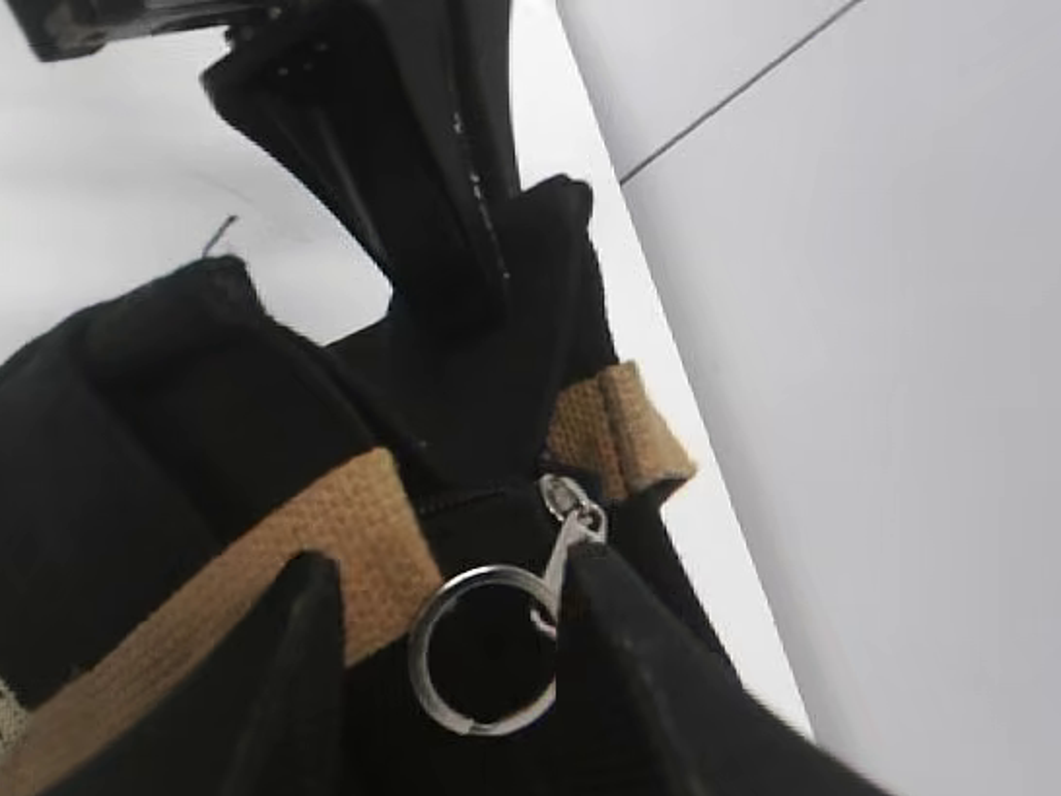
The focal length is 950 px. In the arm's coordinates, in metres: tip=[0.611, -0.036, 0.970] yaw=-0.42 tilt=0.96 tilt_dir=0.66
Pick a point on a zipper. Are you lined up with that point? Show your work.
Zipper: pixel (482, 651)
Going straight down, the gripper lands at: (396, 647)
Gap right in the picture ~ 0.016 m
Gap up in the picture ~ 0.002 m
Picture right, in the arm's axes = (cos(yaw), sin(yaw)) = (cos(-0.42), sin(-0.42)) = (0.913, -0.408)
Picture up, in the arm's axes = (-sin(yaw), cos(yaw)) = (0.408, 0.913)
Move = gap right * picture right + gap up * picture up = 0.016 * (0.913, -0.408) + 0.002 * (0.408, 0.913) = (0.015, -0.005) m
Target = tip + move = (0.611, -0.036) + (0.015, -0.005) = (0.626, -0.041) m
Distance to move = sqrt(0.015**2 + (-0.005)**2) = 0.016 m
Lined up (within 0.02 m)? 0.016 < 0.02, so yes
